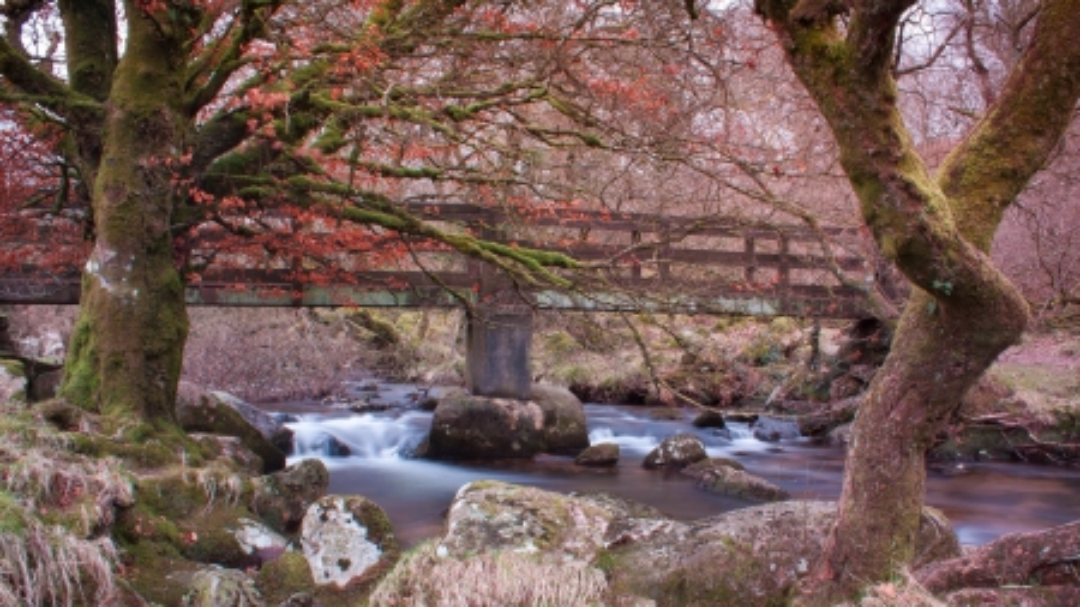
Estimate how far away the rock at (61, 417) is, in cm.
612.9
